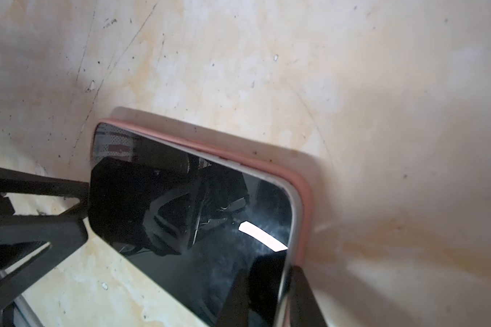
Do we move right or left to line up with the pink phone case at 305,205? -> right
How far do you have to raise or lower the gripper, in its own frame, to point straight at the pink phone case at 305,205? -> 2.2 centimetres up
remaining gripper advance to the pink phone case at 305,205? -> 1.8 centimetres
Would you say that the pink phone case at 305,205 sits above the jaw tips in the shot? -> yes
